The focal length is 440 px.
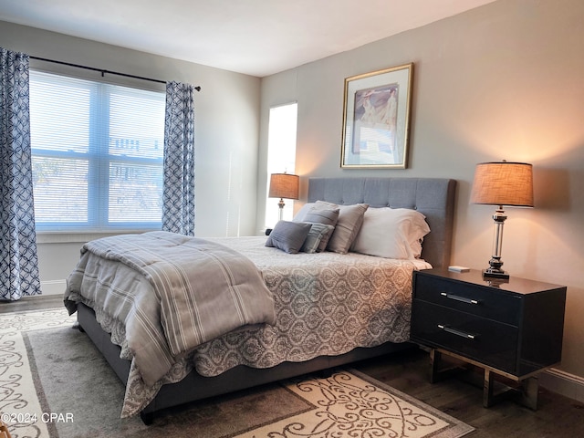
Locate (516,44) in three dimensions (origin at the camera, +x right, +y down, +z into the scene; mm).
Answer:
(1485, -1158, 2900)

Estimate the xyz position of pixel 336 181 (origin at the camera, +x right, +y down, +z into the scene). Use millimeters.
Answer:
(422, -361, 4176)

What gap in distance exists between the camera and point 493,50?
3027 millimetres

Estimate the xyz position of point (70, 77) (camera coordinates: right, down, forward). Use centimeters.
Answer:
(-217, -139, 430)

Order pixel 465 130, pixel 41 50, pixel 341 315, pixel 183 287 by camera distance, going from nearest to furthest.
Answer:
1. pixel 183 287
2. pixel 341 315
3. pixel 465 130
4. pixel 41 50

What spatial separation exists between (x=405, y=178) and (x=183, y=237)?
183 centimetres

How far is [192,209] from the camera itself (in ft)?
16.1

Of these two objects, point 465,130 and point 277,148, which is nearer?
point 465,130

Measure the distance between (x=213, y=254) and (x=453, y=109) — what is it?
2.14 meters

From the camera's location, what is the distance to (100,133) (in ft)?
14.8

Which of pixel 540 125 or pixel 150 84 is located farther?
pixel 150 84

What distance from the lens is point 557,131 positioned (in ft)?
8.80

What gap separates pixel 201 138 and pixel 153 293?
11.1ft

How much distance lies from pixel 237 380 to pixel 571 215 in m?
2.16

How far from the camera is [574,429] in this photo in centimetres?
221

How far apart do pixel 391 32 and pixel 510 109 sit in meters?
1.31

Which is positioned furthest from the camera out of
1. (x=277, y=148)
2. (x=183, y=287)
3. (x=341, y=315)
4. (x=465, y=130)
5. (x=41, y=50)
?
(x=277, y=148)

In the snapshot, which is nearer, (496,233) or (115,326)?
(115,326)

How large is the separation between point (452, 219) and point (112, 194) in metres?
3.38

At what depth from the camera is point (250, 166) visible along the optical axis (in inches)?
218

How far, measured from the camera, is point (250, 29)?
386 cm

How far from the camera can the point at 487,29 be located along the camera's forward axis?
10.0 feet

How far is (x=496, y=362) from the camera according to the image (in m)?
2.32
